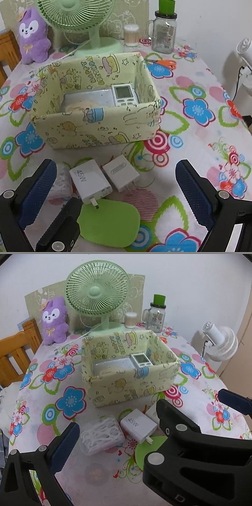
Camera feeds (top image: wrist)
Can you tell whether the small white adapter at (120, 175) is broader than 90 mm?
no

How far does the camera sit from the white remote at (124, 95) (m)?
I'd estimate 0.324 m.

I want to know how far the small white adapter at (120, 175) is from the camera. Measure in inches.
Around 8.7 in.

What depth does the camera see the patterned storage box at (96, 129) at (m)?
About 0.233 m.

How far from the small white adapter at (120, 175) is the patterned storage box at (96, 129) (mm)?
They're about 78 mm apart.

